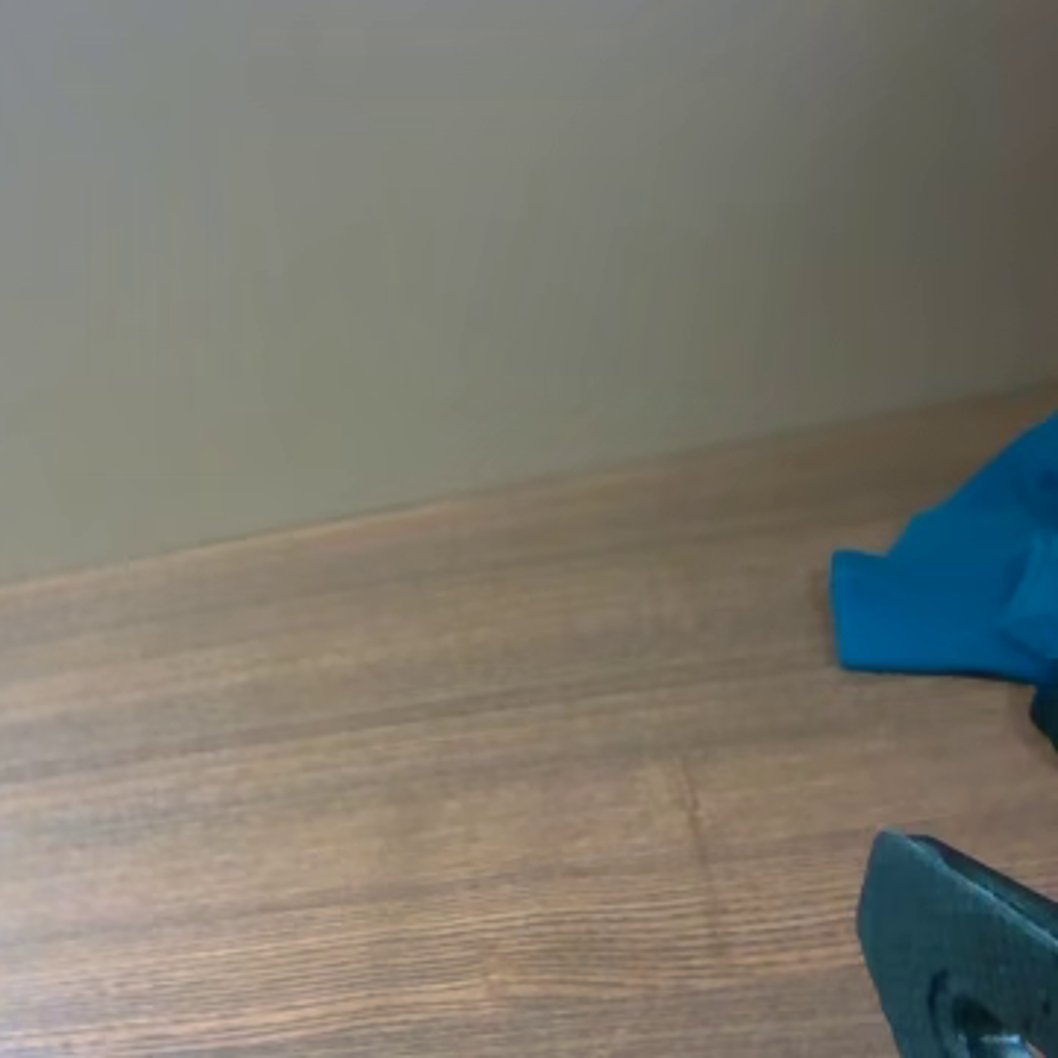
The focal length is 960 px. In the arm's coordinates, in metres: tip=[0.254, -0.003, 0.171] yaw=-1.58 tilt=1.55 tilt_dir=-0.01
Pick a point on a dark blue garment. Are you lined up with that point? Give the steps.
Dark blue garment: pixel (980, 598)
Where the gripper would land if lowered vertically: below the picture
Gap right in the picture ≈ 0.204 m
Gap up in the picture ≈ 0.282 m
Picture right, in the arm's axes = (cos(yaw), sin(yaw)) = (cos(-1.58), sin(-1.58)) = (-0.009, -1.000)
Picture up, in the arm's axes = (-sin(yaw), cos(yaw)) = (1.000, -0.009)
Move = gap right × picture right + gap up × picture up = 0.204 × (-0.009, -1.000) + 0.282 × (1.000, -0.009) = (0.280, -0.207) m
New position = tip + move = (0.254, -0.003) + (0.280, -0.207) = (0.534, -0.210) m
Distance to move = √(0.280² + (-0.207)²) = 0.348 m
Lined up (within 0.02 m)? 0.348 ≥ 0.02, so no
